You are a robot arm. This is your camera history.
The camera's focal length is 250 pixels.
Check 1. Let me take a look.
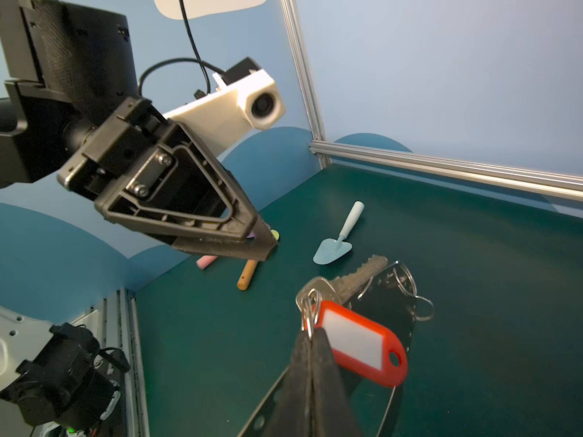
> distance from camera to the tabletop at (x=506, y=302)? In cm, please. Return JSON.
{"answer_cm": 34.4}
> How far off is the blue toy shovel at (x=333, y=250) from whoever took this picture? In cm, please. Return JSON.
{"answer_cm": 52.9}
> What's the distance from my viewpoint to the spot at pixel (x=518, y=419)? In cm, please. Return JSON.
{"answer_cm": 25.9}
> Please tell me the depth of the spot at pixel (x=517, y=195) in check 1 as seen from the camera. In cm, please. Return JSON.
{"answer_cm": 47.0}
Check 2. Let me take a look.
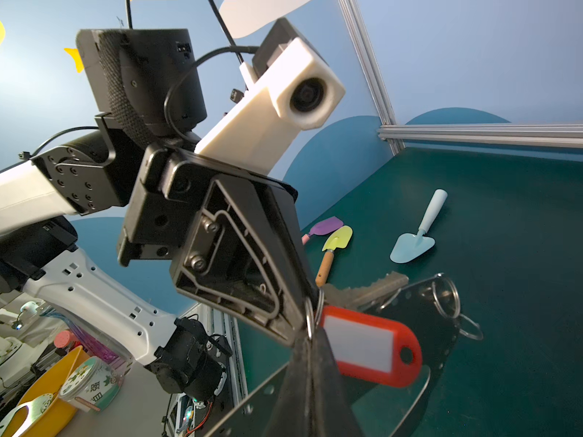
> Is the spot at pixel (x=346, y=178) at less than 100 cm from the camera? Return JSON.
{"answer": true}
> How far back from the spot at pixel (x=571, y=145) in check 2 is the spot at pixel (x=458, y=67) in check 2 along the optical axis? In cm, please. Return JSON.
{"answer_cm": 15.0}
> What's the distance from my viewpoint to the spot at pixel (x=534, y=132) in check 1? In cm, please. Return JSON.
{"answer_cm": 40.4}
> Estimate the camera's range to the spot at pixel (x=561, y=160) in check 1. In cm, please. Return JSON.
{"answer_cm": 39.3}
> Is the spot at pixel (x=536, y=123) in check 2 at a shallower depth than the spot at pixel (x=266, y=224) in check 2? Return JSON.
{"answer": false}
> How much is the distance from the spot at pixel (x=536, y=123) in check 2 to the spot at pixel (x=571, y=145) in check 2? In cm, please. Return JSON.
{"answer_cm": 7.5}
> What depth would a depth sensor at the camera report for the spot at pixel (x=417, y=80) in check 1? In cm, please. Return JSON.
{"answer_cm": 52.7}
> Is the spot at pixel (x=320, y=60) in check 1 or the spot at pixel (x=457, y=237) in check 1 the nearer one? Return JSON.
{"answer": "spot at pixel (x=457, y=237) in check 1"}
